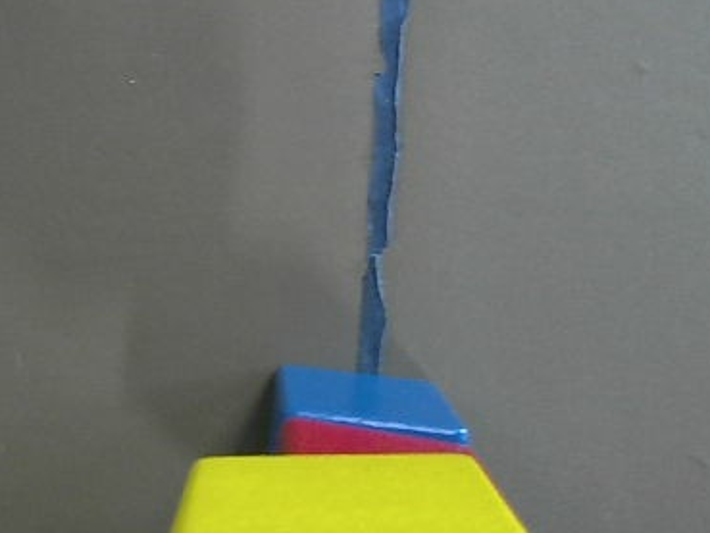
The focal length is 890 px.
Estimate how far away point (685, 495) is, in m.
0.285
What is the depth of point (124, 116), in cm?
27.9
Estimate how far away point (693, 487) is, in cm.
28.5
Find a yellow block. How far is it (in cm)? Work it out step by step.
Position in the image: (341, 522)
Opposite edges: (174, 524), (520, 524)
Size in the image = 520 − 174 = 346 px
Real size ≈ 5.1 cm
Distance from the camera = focal length × real size / size in the image = 890 × 5.1 / 346 = 13.1 cm
